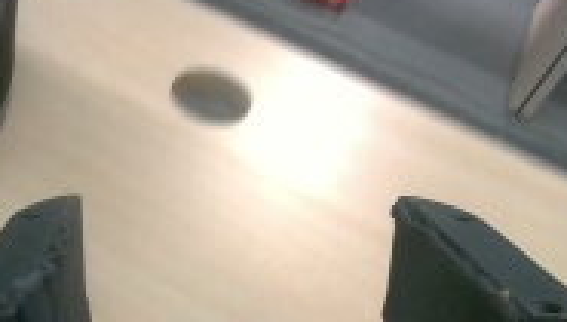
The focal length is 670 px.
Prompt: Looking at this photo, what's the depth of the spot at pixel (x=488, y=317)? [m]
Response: Roughly 0.078 meters

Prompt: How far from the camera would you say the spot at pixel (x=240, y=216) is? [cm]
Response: Roughly 34.7 centimeters

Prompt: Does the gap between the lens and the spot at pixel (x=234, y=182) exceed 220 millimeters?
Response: Yes

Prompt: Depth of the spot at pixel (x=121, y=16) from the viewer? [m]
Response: Roughly 0.439 meters

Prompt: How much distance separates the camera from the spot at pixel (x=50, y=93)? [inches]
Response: Roughly 14.6 inches

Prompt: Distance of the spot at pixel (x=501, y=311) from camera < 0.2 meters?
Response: Yes

